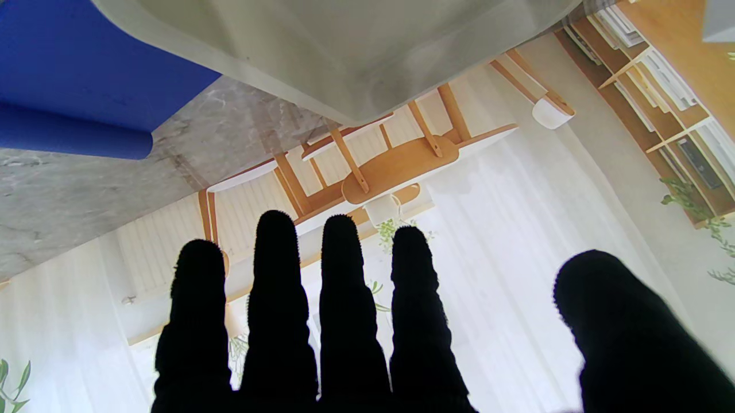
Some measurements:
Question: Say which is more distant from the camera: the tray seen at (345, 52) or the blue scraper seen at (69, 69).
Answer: The tray

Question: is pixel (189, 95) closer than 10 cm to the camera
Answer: No

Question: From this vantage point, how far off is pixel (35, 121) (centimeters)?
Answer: 15.7 cm

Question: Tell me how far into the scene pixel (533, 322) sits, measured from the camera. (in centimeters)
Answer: 39.8 cm

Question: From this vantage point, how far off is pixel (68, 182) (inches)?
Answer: 10.5 in

